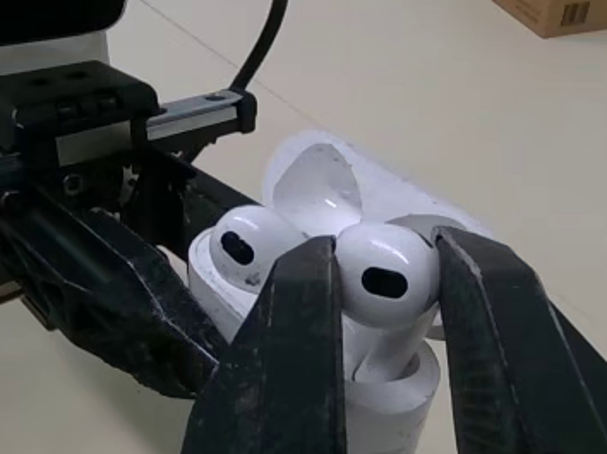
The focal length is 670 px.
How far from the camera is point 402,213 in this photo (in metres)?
0.111

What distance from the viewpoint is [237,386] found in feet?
0.220

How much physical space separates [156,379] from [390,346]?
42 millimetres

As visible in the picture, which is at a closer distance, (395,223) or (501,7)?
(395,223)

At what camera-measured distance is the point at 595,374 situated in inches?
2.62

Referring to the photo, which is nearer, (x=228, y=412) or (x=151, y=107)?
(x=228, y=412)

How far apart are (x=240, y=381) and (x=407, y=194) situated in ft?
0.182

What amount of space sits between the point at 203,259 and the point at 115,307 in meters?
0.017

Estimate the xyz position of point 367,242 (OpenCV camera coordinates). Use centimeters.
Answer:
(0.9, 0.2, 9.5)

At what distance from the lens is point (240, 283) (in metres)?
0.113

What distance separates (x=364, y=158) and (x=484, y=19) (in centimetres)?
51.1

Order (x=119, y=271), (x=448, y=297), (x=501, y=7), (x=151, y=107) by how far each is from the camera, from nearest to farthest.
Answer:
(x=448, y=297) → (x=119, y=271) → (x=151, y=107) → (x=501, y=7)

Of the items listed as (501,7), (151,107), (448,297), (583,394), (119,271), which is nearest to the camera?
(583,394)

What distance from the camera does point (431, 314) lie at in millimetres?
98

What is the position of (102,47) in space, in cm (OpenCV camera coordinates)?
(-5.5, -4.9, 18.3)

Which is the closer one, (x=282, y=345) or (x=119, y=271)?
(x=282, y=345)

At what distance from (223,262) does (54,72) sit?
0.090m

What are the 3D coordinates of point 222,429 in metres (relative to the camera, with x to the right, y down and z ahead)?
(-0.007, 0.019, 0.064)

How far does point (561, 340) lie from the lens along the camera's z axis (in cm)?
7.0

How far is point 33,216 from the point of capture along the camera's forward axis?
151mm

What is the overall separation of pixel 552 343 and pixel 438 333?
4.5 cm

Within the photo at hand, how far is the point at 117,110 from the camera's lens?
0.164 meters

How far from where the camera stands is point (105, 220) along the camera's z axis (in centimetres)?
14.2
